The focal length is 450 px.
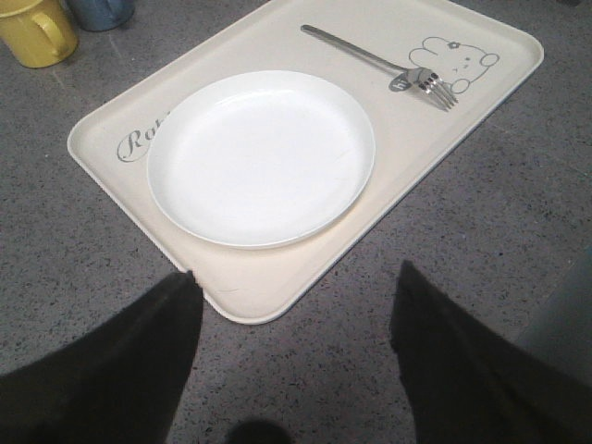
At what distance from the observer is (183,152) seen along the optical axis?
0.391 metres

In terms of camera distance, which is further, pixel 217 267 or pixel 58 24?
pixel 58 24

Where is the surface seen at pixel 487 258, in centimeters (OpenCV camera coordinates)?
(13.1, 3.9, 31.5)

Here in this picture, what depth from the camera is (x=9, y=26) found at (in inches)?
17.44

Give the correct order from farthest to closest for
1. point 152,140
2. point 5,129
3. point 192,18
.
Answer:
point 192,18
point 5,129
point 152,140

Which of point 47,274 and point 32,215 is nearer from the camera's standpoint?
point 47,274

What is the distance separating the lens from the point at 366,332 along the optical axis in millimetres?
293

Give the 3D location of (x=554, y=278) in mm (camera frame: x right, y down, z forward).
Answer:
(170, 51, 302)

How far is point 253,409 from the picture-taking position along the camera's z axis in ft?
0.897

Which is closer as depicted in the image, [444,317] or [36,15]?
[444,317]

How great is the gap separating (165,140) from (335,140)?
0.145m

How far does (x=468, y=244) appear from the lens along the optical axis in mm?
323

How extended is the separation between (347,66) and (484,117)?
0.138 metres

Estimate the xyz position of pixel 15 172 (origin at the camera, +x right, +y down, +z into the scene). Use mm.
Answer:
(-249, -26, 404)

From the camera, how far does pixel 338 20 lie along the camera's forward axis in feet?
1.599

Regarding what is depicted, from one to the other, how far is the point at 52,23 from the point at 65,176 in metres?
0.162

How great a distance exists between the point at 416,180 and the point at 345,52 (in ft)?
0.575

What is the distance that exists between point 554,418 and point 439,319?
0.106 feet

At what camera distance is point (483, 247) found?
32.0cm

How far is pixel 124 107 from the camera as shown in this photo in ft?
1.422

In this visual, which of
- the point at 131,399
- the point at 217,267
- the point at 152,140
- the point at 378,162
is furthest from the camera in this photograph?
the point at 152,140

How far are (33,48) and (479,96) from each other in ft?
1.438

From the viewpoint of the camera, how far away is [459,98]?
404 millimetres
